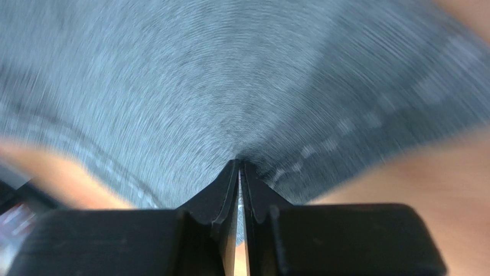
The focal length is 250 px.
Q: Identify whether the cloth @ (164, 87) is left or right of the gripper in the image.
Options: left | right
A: left
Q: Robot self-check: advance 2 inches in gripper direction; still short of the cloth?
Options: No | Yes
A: No
